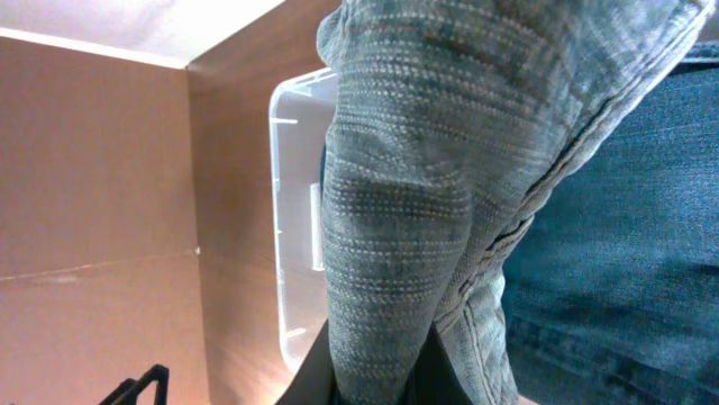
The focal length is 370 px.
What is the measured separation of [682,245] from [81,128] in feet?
2.91

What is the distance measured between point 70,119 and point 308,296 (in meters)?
0.64

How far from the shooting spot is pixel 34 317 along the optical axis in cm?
65.6

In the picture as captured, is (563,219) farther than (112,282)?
No

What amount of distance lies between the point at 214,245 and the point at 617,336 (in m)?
0.75

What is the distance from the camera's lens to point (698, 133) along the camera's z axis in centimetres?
18.2

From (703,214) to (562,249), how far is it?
0.07 m

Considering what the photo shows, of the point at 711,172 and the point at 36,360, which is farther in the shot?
the point at 36,360

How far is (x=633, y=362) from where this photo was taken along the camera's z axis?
0.21 m

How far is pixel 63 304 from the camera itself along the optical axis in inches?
27.01

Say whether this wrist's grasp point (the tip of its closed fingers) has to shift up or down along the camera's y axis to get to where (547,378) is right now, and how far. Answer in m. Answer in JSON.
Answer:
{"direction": "down", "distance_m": 0.084}

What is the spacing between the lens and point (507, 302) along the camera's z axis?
27.2 cm

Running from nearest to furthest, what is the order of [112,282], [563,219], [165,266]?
[563,219] < [112,282] < [165,266]

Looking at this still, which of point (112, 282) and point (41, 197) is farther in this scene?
point (112, 282)

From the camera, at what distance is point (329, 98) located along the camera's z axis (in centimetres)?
34.1

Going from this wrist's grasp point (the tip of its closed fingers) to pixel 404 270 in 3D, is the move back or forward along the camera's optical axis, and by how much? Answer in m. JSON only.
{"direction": "back", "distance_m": 0.035}

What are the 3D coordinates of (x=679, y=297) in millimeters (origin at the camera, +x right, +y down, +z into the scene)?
(174, 52, 195)

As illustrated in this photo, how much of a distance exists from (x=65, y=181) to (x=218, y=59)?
0.37 m

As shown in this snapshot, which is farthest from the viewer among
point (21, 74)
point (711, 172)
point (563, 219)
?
point (21, 74)

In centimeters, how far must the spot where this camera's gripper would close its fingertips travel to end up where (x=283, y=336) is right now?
29.6

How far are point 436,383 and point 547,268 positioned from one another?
0.738 ft

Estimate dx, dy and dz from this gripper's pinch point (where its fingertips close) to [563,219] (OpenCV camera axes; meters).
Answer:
(0.136, -0.023, 0.144)

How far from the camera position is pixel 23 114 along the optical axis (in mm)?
643

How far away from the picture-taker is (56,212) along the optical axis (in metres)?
0.68

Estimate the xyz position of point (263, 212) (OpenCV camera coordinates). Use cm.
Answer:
(-16.4, 1.9, 64.3)

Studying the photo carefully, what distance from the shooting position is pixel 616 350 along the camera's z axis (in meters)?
0.21

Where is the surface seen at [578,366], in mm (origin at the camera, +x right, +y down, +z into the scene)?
(141, 105, 230)
